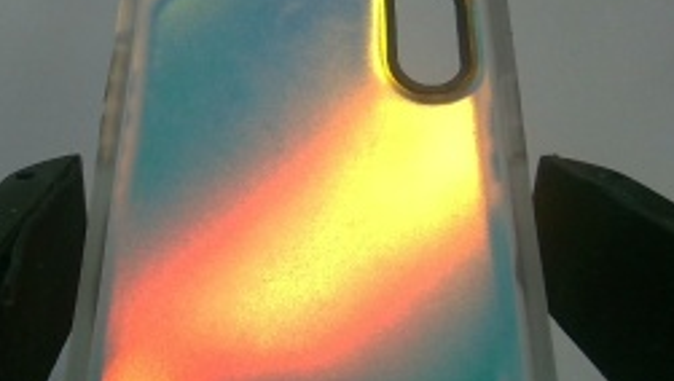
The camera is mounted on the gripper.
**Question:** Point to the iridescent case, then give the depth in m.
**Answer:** 310,264, 0.087 m

